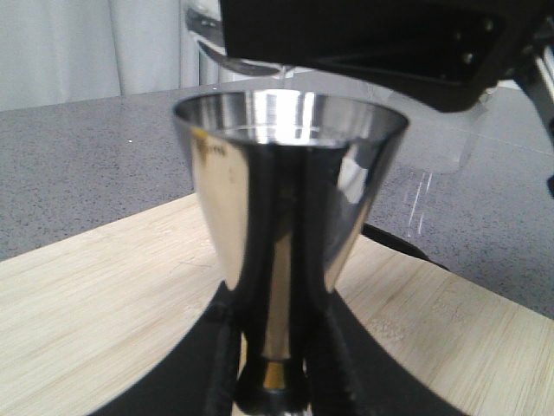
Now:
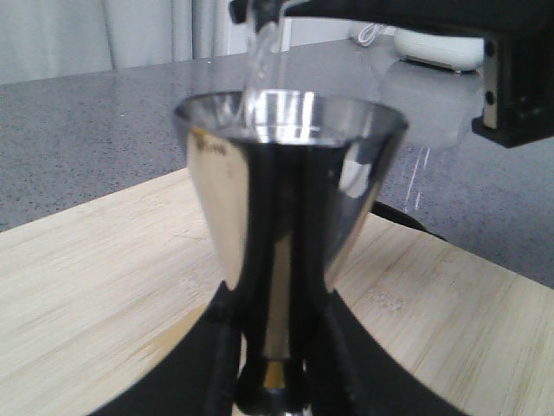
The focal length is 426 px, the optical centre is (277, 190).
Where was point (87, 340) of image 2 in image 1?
[94, 368]
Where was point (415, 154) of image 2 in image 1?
[417, 181]
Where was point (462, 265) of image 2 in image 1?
[464, 295]
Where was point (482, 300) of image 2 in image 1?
[484, 331]
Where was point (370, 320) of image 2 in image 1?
hidden
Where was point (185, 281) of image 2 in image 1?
[190, 309]
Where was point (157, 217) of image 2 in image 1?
[164, 244]
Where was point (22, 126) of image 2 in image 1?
[32, 151]
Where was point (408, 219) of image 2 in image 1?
[410, 248]
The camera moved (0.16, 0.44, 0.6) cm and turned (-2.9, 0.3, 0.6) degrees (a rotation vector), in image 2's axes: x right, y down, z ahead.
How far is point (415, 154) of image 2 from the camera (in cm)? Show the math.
Same point in image 1: (417, 181)
Lens distortion: small
Without the rotation = (417, 181) rotated by (2.9, -0.3, -0.6) degrees = (415, 158)
Parallax in y = 158 - 154 = 4 px, too small to triangulate
Estimated depth ≈ 48.1 cm
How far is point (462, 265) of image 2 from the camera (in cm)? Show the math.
Same point in image 1: (464, 295)
Lens distortion: small
Without the rotation = (464, 295) rotated by (2.9, -0.3, -0.6) degrees = (460, 270)
Parallax in y = 270 - 265 = 5 px, too small to triangulate
Estimated depth ≈ 27.4 cm
